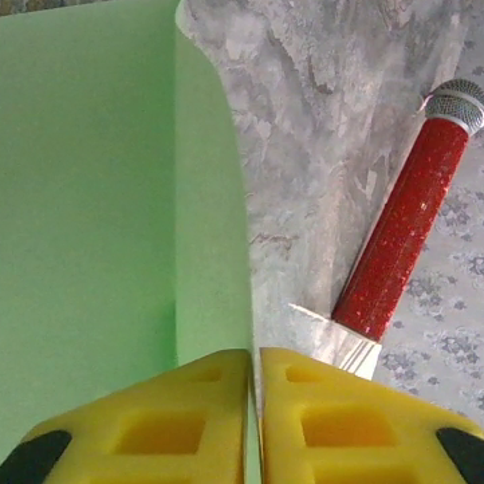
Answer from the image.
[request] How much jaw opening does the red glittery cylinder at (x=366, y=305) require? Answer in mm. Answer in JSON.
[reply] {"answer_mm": 37}
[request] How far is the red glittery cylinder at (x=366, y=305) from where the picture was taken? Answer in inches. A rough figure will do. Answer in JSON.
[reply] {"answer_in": 15}
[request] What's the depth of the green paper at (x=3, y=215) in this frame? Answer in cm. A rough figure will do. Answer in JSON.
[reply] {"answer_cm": 11}
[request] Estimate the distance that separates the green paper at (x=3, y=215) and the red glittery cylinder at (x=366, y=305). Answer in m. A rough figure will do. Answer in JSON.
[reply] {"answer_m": 0.33}
